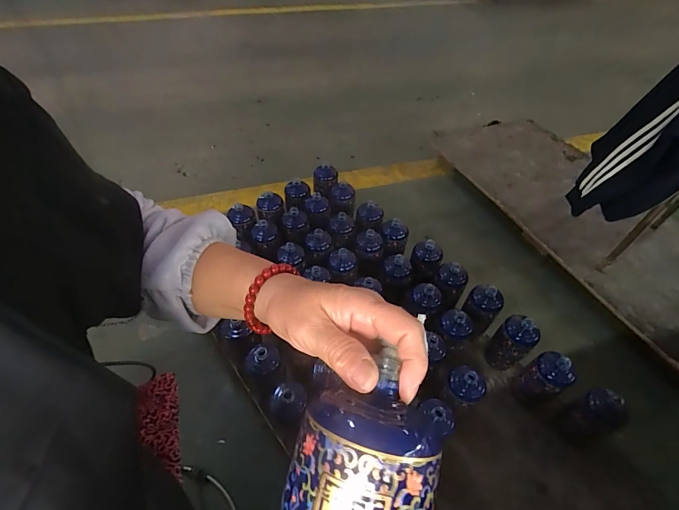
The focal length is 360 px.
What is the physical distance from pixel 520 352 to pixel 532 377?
0.232ft

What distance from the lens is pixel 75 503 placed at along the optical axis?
174mm

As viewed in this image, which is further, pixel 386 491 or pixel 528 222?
pixel 528 222

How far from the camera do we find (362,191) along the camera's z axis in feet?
5.107

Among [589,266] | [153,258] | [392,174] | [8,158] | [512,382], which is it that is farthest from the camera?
[392,174]

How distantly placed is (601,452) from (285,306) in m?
0.974

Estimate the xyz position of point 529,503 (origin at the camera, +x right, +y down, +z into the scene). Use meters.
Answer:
(0.399, 0.521, 0.760)

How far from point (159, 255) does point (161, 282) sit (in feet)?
0.075

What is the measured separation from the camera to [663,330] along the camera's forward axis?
1049 mm

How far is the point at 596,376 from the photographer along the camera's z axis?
1068mm

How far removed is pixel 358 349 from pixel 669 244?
1.607 m

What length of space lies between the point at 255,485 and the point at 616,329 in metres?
1.112

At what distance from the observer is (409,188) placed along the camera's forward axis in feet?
5.114

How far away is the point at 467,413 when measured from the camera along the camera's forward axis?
0.879 m

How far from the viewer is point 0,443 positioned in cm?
14.7

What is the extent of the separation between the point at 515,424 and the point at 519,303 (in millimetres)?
467

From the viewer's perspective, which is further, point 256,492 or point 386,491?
point 256,492

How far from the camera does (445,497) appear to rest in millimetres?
793

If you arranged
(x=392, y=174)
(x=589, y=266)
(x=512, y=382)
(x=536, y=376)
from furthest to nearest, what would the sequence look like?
(x=392, y=174)
(x=589, y=266)
(x=512, y=382)
(x=536, y=376)

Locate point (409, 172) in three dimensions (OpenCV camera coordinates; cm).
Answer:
(30.3, -35.8, 157.6)

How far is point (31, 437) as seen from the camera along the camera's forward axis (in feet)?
0.515

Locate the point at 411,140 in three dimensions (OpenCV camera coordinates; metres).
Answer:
(0.338, -0.534, 1.688)

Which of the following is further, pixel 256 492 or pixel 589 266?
pixel 589 266
